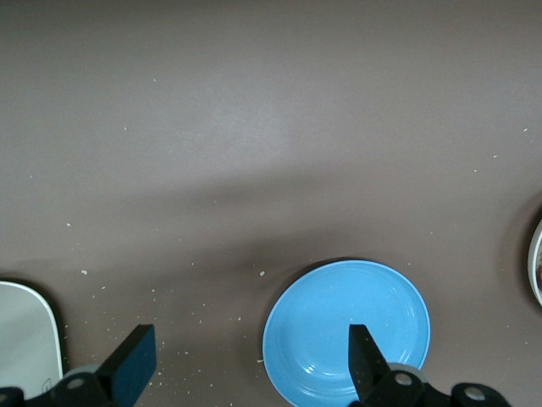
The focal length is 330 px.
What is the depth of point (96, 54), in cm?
32.9
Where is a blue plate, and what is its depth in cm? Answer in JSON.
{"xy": [345, 292], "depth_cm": 38.6}
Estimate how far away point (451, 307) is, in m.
0.412
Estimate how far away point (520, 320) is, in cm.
42.4
